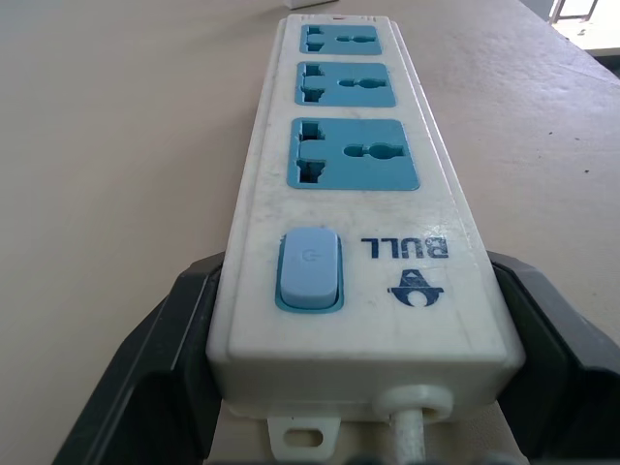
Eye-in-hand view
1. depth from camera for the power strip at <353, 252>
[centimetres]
7.9 centimetres
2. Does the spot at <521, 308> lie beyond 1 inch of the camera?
yes
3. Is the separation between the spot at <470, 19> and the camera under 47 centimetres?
yes
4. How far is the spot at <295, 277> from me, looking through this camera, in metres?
0.071 metres
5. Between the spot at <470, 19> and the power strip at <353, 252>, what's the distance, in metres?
0.258 metres
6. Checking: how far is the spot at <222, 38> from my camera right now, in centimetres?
26.0 centimetres
